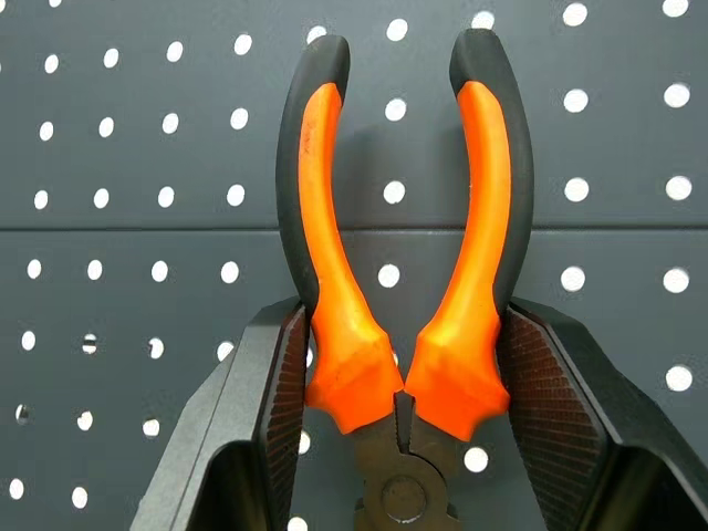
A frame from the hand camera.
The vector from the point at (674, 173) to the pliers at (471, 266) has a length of 7.5 centimeters.
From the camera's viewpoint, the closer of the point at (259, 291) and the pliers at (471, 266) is the pliers at (471, 266).
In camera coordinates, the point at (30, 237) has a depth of 15.3 centimeters.
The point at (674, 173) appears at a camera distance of 11.5 centimeters.
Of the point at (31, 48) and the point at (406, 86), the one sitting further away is the point at (31, 48).
